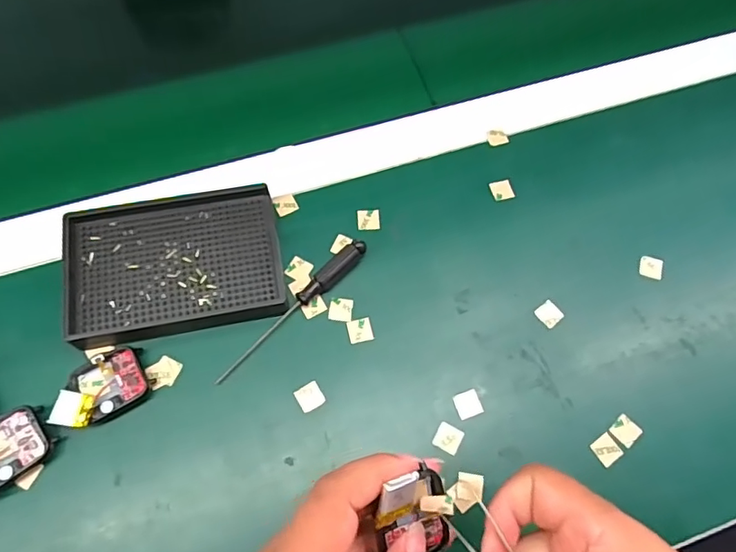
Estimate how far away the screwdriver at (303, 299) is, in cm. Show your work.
Edges: (363, 241), (220, 383)
Physical span across the line of sight ~ 13.4 cm
Span in the image = sqrt((363 - 220)**2 + (383 - 241)**2) = 202 px
Focal length ~ 520 px
Depth = focal length * physical span / span in the image = 520 * 13.4 / 202 = 34.5 cm
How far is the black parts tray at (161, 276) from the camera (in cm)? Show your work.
Edges: (63, 283), (280, 250)
Physical span across the line of sight ~ 14.8 cm
Span in the image = sqrt((280 - 63)**2 + (283 - 250)**2) = 219 px
Depth = focal length * physical span / span in the image = 520 * 14.8 / 219 = 35.1 cm
